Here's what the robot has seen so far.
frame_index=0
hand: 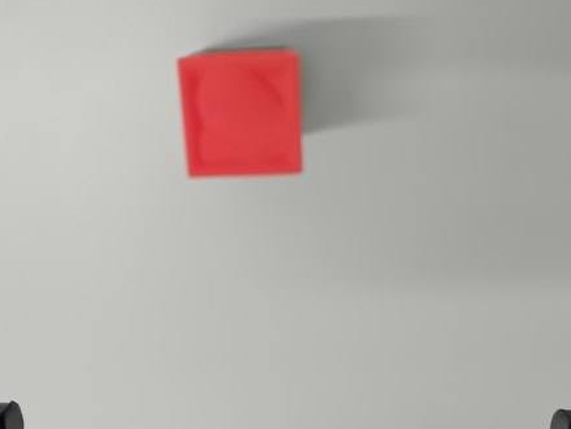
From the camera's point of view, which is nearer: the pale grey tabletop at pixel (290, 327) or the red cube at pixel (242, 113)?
The red cube.
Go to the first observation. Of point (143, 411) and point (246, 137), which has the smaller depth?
Point (246, 137).
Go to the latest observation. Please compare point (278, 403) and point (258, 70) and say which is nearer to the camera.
Point (258, 70).
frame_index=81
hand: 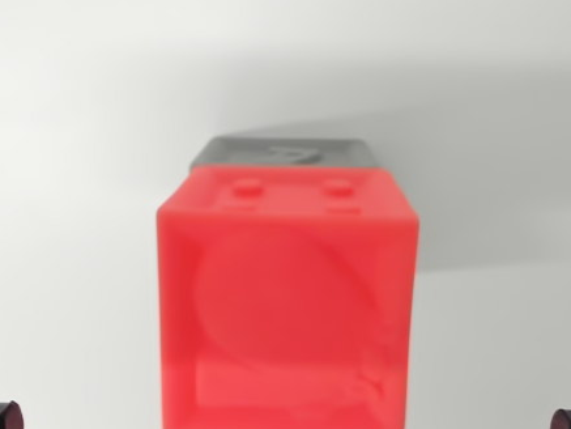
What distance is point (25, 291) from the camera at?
25.3cm.
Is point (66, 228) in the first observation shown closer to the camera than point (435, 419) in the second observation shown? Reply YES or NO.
NO.
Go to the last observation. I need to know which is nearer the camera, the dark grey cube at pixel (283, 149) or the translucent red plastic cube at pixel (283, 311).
The translucent red plastic cube.
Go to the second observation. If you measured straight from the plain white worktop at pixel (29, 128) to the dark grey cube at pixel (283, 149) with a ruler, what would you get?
9.1cm.
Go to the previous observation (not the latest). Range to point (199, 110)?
30.7cm.
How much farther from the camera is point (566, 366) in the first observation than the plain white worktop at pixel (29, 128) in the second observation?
21.8cm.
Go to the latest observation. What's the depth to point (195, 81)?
23.2cm.
